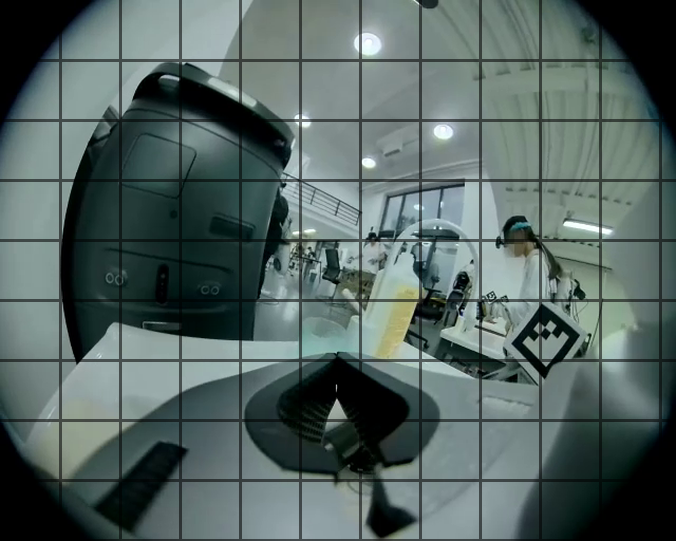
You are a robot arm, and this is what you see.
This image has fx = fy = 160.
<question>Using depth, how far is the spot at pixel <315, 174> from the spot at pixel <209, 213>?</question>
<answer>6.05 m</answer>
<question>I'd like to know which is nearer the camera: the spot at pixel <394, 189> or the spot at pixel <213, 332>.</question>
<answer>the spot at pixel <213, 332></answer>
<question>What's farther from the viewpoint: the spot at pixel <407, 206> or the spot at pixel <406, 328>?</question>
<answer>the spot at pixel <407, 206></answer>
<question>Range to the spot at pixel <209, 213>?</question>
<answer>0.30 m</answer>
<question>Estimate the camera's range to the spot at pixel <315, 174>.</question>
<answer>5.26 m</answer>
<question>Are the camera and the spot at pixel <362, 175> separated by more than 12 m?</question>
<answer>nope</answer>
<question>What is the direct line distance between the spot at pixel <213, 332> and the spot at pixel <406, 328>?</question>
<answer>0.49 m</answer>
